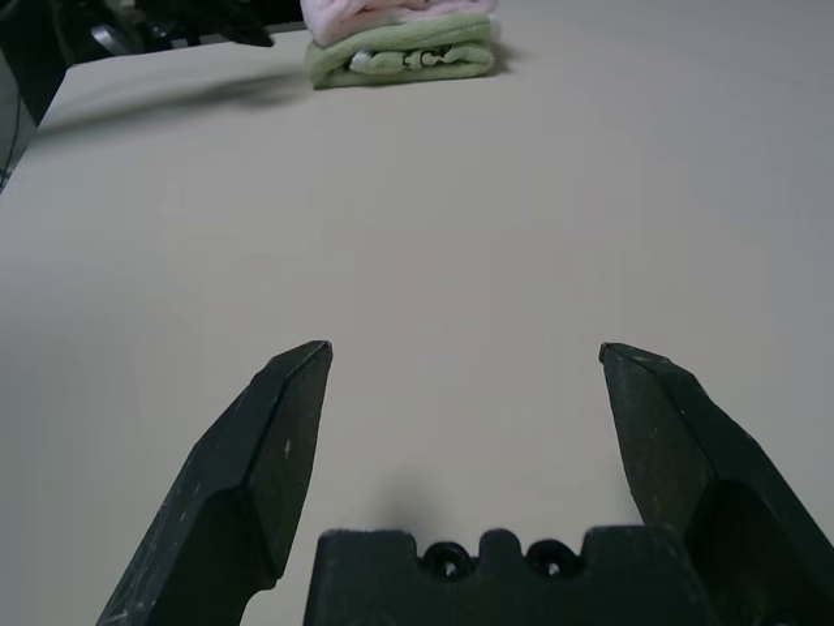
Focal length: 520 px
The image puts the green towel at (438, 48) at a depth of 455 millimetres.
At full length, the green towel at (438, 48) measures close to 166 millimetres.
